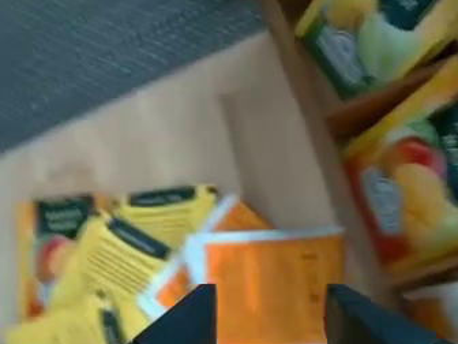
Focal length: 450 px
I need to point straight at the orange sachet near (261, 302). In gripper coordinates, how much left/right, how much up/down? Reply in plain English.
To line the gripper up with the orange sachet near (261, 302) in its own frame, it should move 0.2 cm to the right and 5.6 cm down.
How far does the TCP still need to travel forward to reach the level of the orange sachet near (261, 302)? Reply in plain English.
In the gripper's forward direction, the gap from the tips to the orange sachet near (261, 302) measures 10.4 cm.
